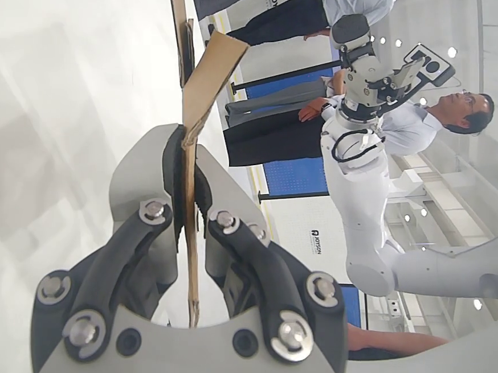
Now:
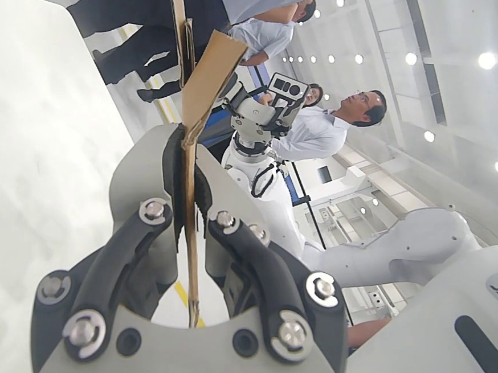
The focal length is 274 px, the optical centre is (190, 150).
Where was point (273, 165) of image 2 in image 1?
[376, 136]
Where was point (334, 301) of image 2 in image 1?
on the gripper
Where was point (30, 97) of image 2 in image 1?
[128, 4]
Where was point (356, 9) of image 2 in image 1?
out of view
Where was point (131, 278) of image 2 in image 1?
on the gripper
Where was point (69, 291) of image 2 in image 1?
on the gripper
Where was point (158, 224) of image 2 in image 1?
on the gripper
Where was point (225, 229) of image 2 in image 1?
on the gripper
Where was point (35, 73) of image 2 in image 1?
out of view
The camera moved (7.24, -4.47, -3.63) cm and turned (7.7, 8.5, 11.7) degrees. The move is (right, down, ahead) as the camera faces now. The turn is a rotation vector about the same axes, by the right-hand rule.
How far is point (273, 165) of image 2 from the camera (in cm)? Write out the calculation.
Same point in image 1: (376, 136)
Lens distortion: too large to triangulate
Depth by eye: about 50.3 cm
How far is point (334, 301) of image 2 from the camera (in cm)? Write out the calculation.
Same point in image 1: it moves with the camera, so can't triangulate
Depth by eye: about 6.5 cm
